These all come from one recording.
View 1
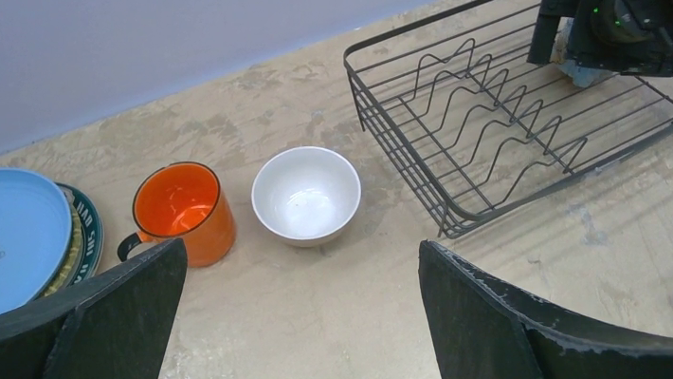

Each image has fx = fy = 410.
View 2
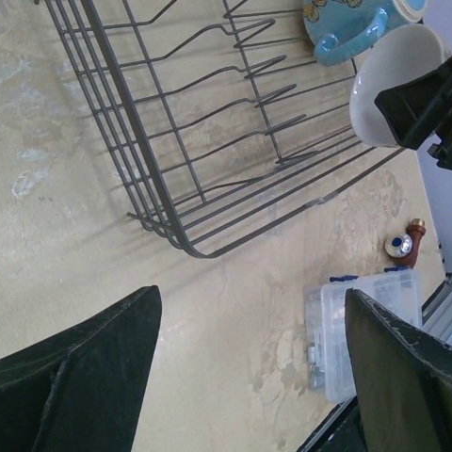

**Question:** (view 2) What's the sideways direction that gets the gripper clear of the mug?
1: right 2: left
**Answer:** 2

